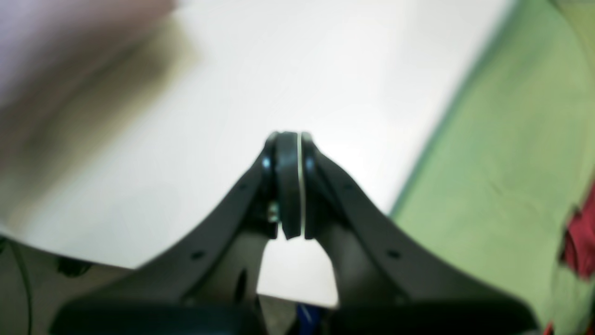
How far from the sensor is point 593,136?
0.386m

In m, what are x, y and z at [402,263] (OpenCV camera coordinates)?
(0.023, 0.021, 0.056)

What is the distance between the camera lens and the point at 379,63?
0.808 ft

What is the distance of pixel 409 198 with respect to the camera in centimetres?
29.6

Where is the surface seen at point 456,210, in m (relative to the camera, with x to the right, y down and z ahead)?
(0.202, 0.055, 0.326)

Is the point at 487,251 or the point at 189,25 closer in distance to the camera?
the point at 189,25

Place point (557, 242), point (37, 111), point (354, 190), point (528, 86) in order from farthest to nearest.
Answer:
1. point (557, 242)
2. point (528, 86)
3. point (37, 111)
4. point (354, 190)

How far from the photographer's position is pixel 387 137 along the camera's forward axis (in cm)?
26.8

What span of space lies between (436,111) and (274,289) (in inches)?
10.17

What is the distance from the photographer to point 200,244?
0.205ft

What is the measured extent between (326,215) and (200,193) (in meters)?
0.160

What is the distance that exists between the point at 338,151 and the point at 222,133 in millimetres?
111

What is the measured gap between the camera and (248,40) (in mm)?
206

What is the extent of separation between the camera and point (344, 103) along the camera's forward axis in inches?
9.60

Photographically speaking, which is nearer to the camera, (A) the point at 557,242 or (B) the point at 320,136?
(B) the point at 320,136

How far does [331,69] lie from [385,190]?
5.59 inches

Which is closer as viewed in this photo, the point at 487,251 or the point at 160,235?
the point at 160,235

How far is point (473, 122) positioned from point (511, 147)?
0.275 ft

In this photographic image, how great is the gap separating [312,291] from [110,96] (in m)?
0.259

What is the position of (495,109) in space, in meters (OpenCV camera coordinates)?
(0.239, -0.071, 0.307)

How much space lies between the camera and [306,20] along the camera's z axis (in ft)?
0.710

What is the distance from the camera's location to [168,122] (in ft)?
0.654

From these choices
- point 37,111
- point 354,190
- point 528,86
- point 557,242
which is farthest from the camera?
point 557,242
